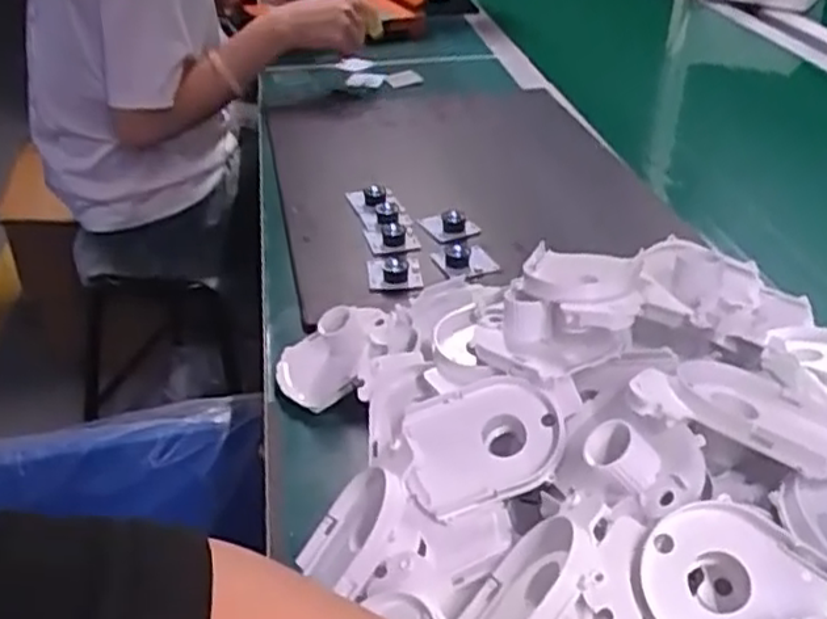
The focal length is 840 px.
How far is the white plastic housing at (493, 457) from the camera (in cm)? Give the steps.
Opposite edges: (403, 474), (563, 420)
Actual span ≈ 9.0 cm
Span in pixels = √((563 − 403)² + (474 − 420)²) = 169 px
Depth = focal length × actual span ÷ span in pixels = 840 × 9.0 ÷ 169 = 44.7 cm
